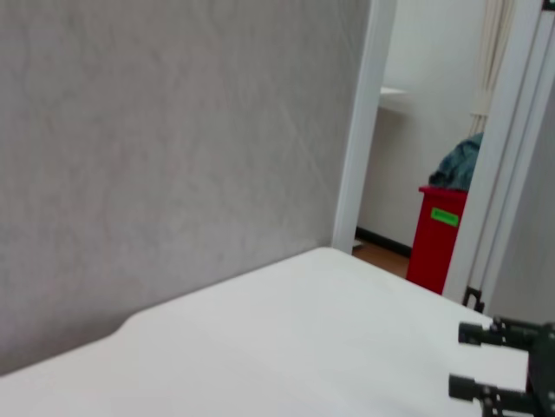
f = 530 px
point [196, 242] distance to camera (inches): 28.2
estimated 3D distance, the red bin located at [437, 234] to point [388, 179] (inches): 28.7
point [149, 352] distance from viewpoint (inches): 23.7
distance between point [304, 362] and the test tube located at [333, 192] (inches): Can't see any test tube
